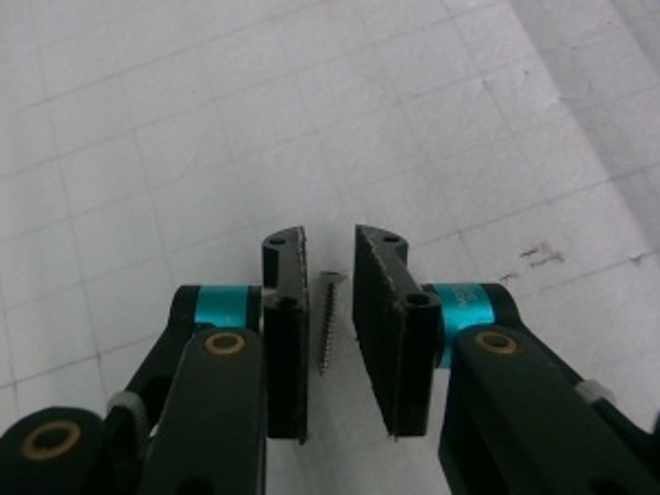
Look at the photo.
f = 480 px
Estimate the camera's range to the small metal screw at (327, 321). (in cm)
about 11.5 centimeters
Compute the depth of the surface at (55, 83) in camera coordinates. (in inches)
about 5.4 inches
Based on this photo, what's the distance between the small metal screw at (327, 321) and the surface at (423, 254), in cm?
about 2.9 centimeters
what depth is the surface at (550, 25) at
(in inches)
about 5.3 inches
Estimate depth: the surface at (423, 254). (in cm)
about 12.0 centimeters
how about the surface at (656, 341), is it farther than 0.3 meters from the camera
no
